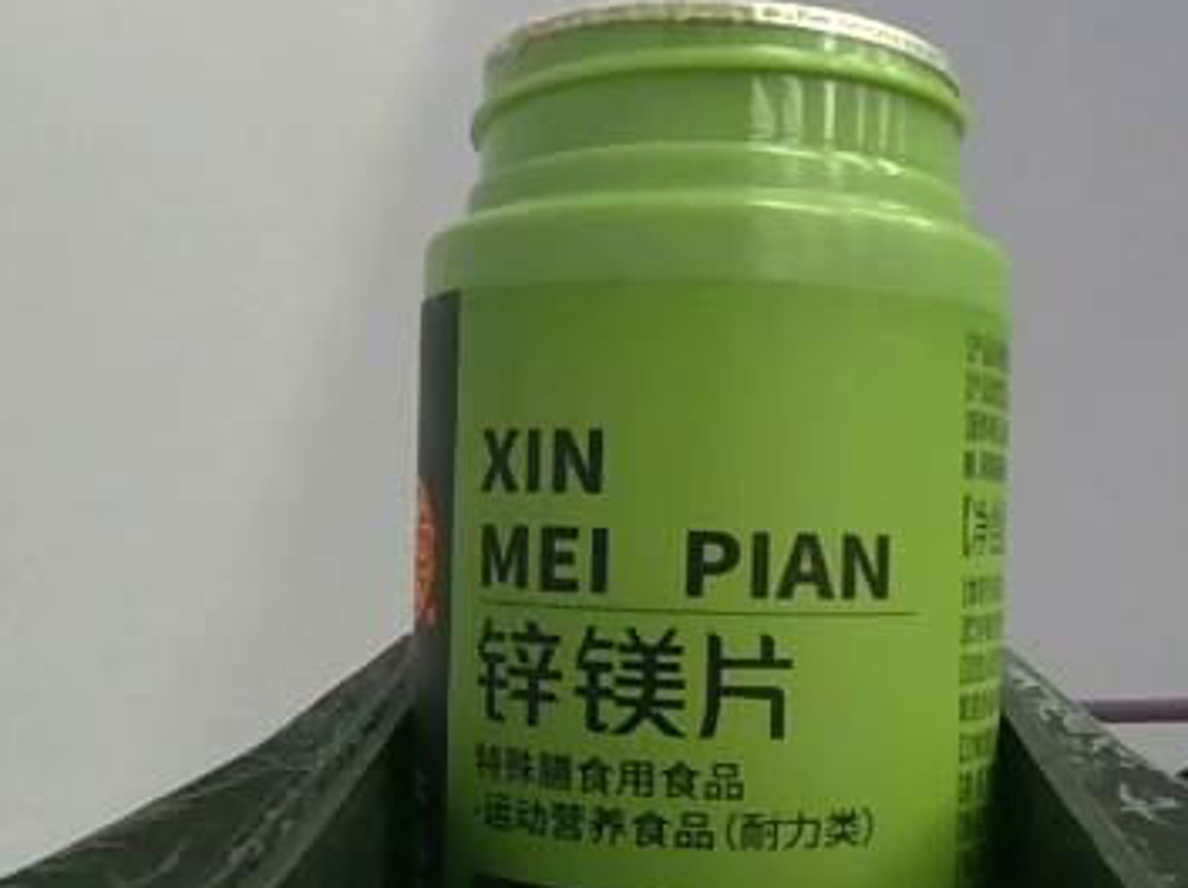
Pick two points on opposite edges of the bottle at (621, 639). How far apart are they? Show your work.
Real size ≈ 4.4 cm
Opposite edges: (416, 634), (998, 651)
Apparent size = √((998 - 416)² + (651 - 634)²) = 582 px
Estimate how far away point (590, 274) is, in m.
0.101
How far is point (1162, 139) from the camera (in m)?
0.813
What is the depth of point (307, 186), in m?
0.765
